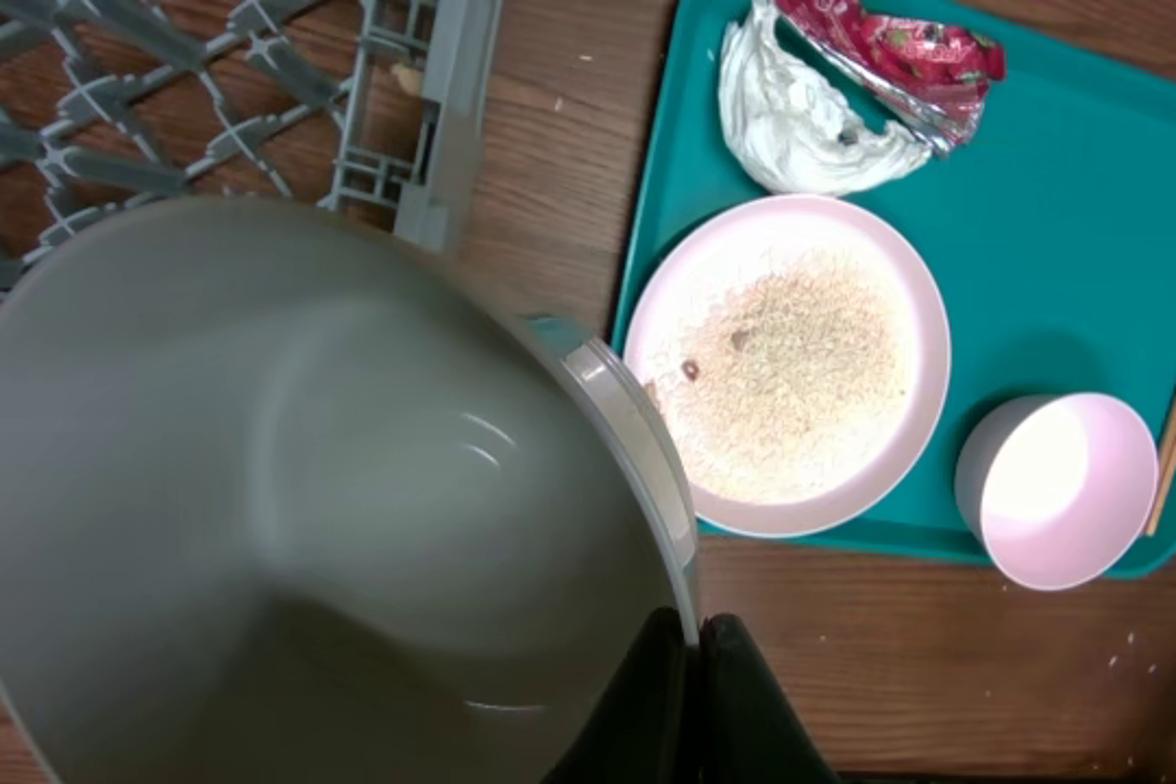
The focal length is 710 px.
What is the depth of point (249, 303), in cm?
11.9
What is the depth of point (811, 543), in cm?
41.4
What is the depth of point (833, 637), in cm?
44.7
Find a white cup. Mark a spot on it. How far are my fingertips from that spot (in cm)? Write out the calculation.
Where the fingertips would meet: at (689, 644), depth ≈ 9.5 cm
White cup: at (1059, 460), depth ≈ 44.9 cm
Forward = object depth - fingertip depth = 44.9 - 9.5 = 35.4 cm
Right of the fingertips ≈ 23.2 cm
Down from the fingertips ≈ 0.9 cm
Distance = sqrt(forward^2 + right^2 + down^2) = sqrt(35.4^2 + 23.2^2 + 0.9^2) = 42.3 cm
